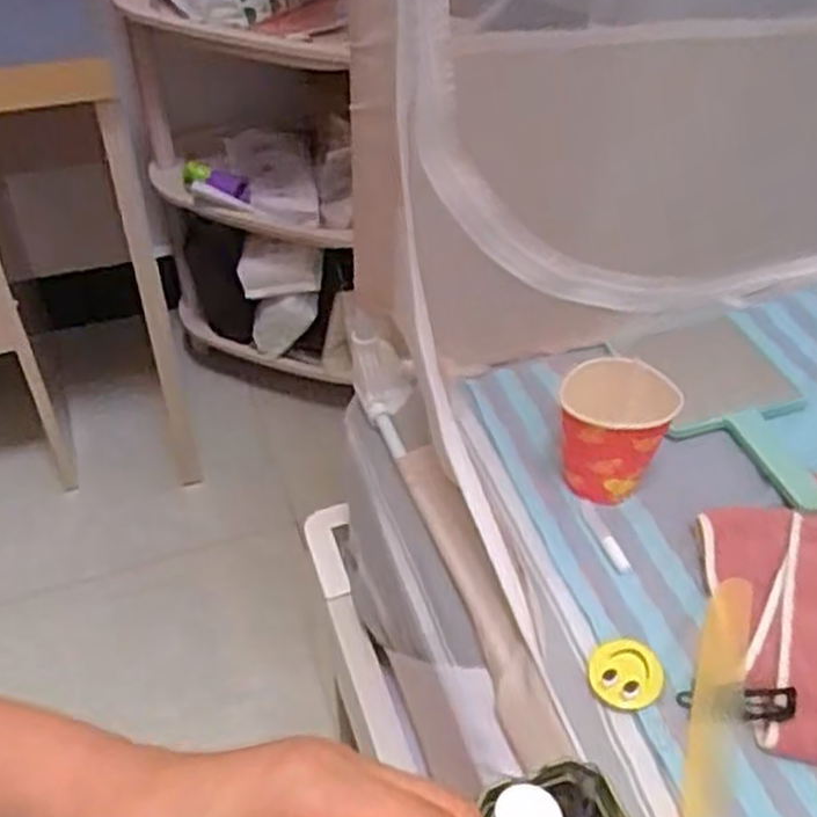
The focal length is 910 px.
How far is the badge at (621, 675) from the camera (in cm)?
52.5
